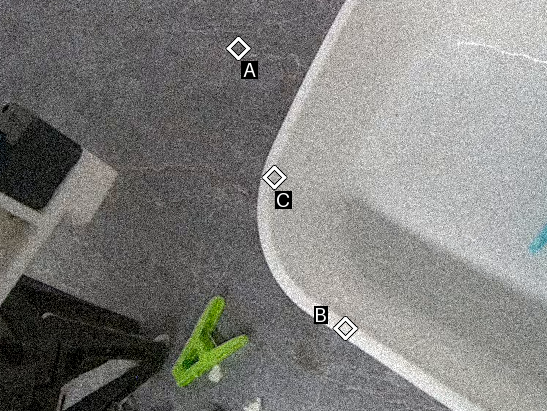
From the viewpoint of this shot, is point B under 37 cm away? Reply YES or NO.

YES

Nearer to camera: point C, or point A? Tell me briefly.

It's point C.

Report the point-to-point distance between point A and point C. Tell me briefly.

Around 14.5 cm, point to point.

